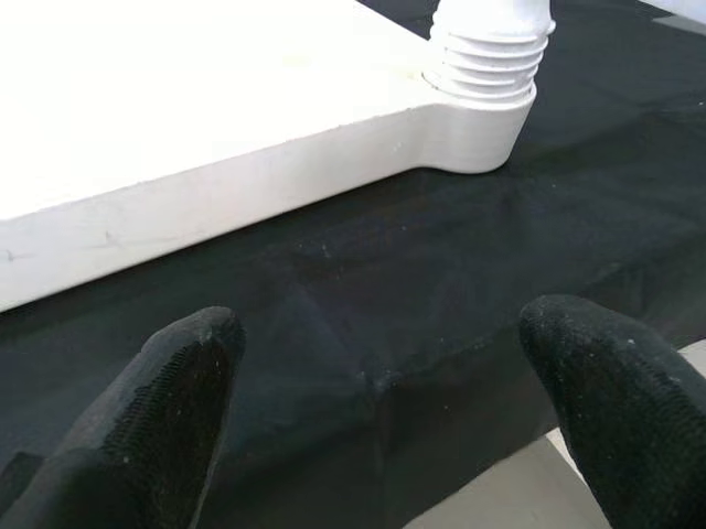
Estimate depth: pixel (182,472). Roughly is fine. Answer in a sentence.
Pixel (182,472) sits 71 mm from the camera.
Estimate depth: pixel (685,21). Roughly is fine. Answer in a sentence.
Pixel (685,21) sits 448 mm from the camera.
Estimate depth: pixel (186,389). Roughly is fine. Answer in a sentence.
Pixel (186,389) sits 74 mm from the camera.
Estimate depth: pixel (389,194). Roughly is fine. Answer in a sentence.
Pixel (389,194) sits 223 mm from the camera.
Estimate depth: pixel (233,254). Roughly is fine. Answer in a sentence.
Pixel (233,254) sits 186 mm from the camera.
Estimate depth: pixel (626,111). Roughly is fine. Answer in a sentence.
Pixel (626,111) sits 308 mm from the camera.
depth of pixel (120,241)
Roughly is fine. Answer in a sentence.
The depth at pixel (120,241) is 171 mm.
